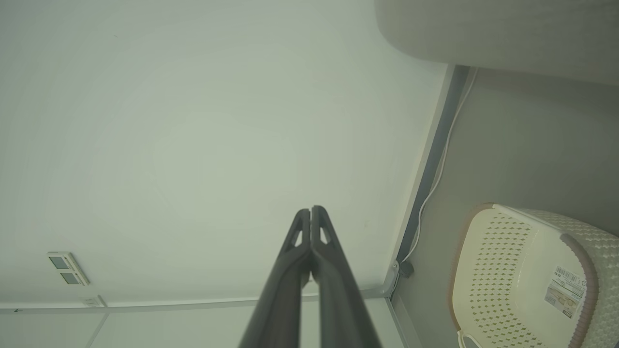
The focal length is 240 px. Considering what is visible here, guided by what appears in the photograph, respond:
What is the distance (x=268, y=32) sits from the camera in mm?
578

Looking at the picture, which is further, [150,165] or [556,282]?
[150,165]

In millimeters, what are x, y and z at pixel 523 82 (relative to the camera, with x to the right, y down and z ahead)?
(474, -244, 496)

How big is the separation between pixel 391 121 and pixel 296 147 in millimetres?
305

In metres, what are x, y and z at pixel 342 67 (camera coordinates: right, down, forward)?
(0.092, -0.341, 0.637)

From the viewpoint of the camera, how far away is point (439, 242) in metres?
0.80

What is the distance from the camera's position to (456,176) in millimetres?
717

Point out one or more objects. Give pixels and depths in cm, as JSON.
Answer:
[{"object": "basket", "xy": [512, 270], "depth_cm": 49.9}]

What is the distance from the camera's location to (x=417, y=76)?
2.200 feet

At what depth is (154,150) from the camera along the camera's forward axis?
0.68 metres

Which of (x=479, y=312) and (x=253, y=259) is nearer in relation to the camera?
(x=479, y=312)

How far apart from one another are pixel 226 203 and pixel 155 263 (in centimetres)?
39.3

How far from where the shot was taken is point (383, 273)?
3.432ft

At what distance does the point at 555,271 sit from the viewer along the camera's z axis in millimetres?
427

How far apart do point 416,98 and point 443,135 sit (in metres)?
0.15

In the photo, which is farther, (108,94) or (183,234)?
(183,234)

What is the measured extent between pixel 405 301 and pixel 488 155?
71.9 centimetres

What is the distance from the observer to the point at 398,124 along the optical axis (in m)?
0.73
